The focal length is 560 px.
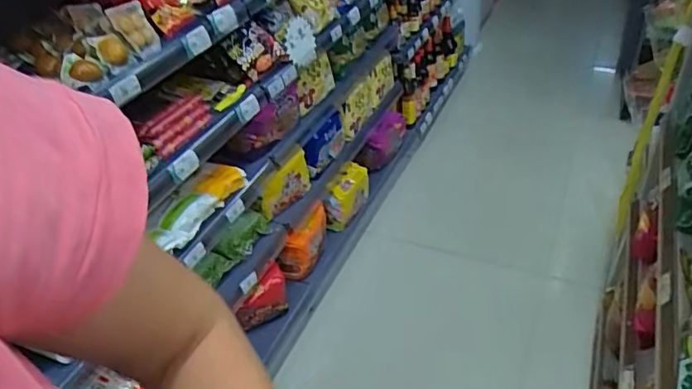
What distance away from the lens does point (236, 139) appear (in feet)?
4.267

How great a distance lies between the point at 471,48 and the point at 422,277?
104.2 cm

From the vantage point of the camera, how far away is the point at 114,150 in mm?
274

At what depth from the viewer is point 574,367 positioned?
167.0cm

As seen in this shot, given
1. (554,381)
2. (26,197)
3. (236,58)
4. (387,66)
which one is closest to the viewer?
(26,197)

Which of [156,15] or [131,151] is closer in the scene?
[131,151]

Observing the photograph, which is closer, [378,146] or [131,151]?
[131,151]

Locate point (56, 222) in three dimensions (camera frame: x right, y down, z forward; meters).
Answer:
(-0.123, 0.012, 0.237)

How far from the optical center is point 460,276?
1839 mm

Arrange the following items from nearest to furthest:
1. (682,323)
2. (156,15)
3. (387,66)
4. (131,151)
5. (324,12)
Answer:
(131,151) → (682,323) → (156,15) → (324,12) → (387,66)

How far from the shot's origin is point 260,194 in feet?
4.558

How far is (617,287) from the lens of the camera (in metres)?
1.342

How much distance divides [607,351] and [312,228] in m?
0.807

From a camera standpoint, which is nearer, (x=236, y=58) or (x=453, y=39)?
(x=236, y=58)

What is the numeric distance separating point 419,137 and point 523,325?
0.779 m

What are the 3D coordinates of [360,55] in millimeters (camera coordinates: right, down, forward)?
(45, -437, 1750)

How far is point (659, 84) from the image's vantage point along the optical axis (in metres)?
1.276

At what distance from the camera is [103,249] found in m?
0.262

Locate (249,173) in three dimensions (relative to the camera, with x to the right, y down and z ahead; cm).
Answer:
(-21.7, -4.8, 125.9)

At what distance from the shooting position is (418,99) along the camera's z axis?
2.022 meters

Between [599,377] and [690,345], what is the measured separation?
65.5 cm

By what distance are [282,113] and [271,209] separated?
281 mm

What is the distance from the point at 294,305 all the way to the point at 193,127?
641mm
